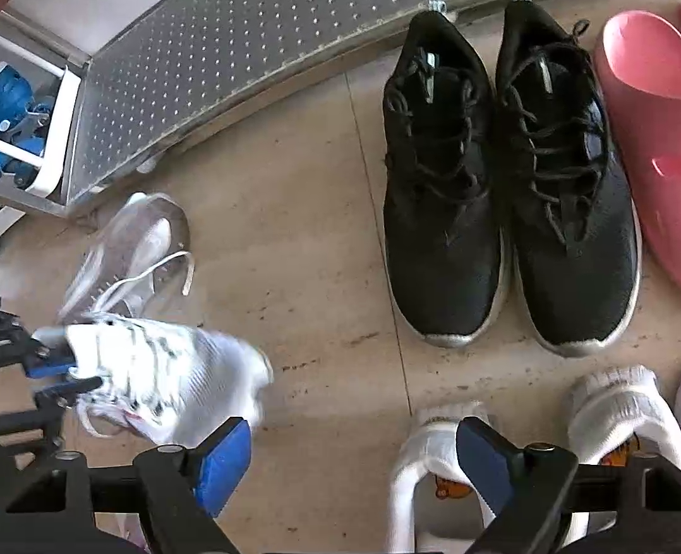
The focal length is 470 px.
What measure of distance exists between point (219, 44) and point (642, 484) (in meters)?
0.55

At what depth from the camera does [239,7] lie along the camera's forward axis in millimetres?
482

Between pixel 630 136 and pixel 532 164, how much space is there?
0.09 m

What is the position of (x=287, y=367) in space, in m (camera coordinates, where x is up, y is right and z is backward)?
(-0.080, -0.048, -0.406)

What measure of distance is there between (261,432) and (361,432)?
99 mm

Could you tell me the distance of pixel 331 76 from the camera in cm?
43.2

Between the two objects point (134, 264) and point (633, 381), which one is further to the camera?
point (134, 264)

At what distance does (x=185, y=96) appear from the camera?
48.3 cm

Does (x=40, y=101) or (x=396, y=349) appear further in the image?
(x=40, y=101)

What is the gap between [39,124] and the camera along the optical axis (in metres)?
0.60

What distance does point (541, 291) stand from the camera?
0.28 metres

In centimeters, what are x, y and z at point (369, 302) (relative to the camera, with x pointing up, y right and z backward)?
(-2.1, 2.4, -38.2)

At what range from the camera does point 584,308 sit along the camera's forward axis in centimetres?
26.8

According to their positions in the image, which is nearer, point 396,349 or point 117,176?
point 396,349

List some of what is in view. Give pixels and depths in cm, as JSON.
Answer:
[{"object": "perforated metal shelf", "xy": [286, 8], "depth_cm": 44.3}]

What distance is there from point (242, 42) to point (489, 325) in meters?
0.39

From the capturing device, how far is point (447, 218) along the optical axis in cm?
30.5

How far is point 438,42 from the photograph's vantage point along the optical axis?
301 mm
